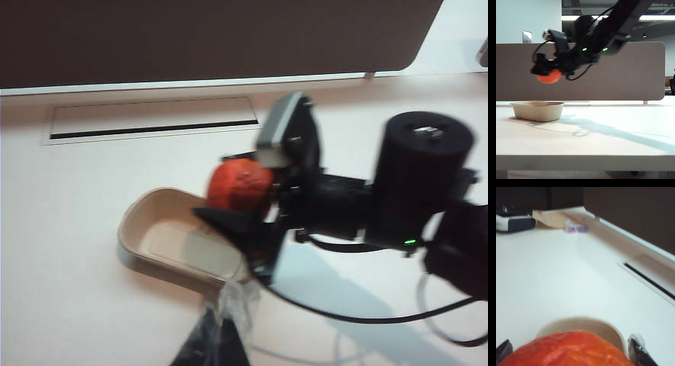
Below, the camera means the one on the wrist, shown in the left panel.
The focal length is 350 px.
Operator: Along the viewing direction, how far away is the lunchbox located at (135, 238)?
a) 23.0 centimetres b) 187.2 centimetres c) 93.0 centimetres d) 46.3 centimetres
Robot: d
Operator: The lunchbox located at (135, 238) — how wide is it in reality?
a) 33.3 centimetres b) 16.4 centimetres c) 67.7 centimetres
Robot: b
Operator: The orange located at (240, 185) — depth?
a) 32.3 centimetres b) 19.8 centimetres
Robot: a
